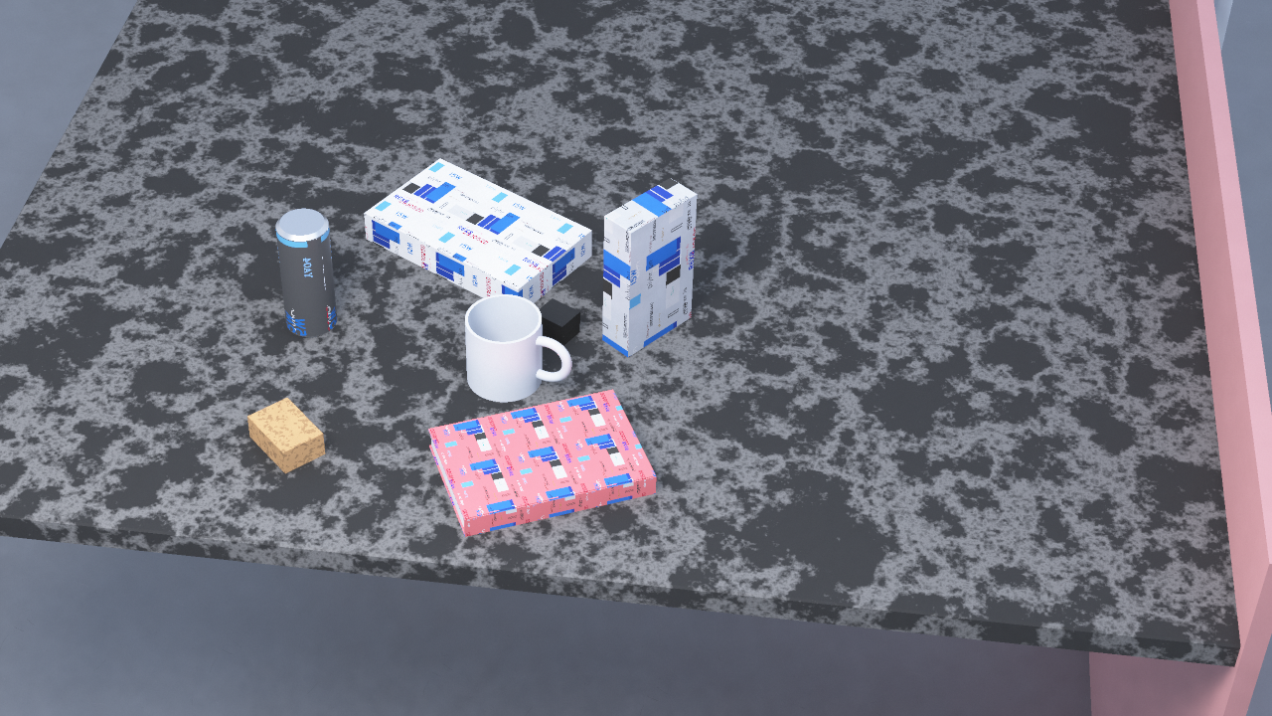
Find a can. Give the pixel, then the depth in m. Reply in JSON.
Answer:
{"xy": [306, 272], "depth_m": 2.234}

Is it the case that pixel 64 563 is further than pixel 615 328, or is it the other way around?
pixel 64 563

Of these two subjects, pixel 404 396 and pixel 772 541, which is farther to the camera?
pixel 404 396

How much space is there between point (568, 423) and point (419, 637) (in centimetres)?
89.4

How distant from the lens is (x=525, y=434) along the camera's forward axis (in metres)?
2.157

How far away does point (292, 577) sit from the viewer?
3.055m

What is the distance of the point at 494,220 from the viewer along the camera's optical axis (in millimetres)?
2391

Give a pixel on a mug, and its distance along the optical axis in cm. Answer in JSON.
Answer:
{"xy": [508, 349], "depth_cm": 218.1}

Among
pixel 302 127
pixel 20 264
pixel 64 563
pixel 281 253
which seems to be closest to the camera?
pixel 281 253

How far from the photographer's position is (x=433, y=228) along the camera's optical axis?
7.803 ft

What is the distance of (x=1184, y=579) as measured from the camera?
6.764 feet

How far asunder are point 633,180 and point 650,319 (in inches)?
11.35

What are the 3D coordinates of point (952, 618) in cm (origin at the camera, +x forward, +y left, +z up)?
(202.2, -29.0, -23.8)

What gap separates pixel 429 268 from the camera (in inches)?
93.66

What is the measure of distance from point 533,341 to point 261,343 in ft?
0.985

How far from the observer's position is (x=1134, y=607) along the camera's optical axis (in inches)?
80.06

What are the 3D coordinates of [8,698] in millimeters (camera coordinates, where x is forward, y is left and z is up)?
(2882, 820, -445)

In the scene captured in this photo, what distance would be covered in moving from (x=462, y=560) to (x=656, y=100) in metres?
0.782

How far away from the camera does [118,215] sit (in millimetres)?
2444
